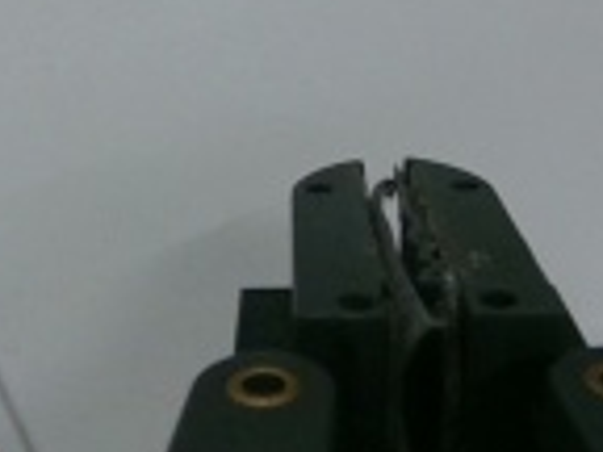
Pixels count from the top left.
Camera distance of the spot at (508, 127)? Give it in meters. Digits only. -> 0.132
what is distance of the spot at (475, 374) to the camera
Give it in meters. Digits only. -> 0.076
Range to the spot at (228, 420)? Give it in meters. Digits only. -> 0.067
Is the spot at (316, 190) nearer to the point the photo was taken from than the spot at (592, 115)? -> yes
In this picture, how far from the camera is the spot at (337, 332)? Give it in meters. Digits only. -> 0.076
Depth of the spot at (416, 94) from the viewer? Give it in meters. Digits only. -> 0.139
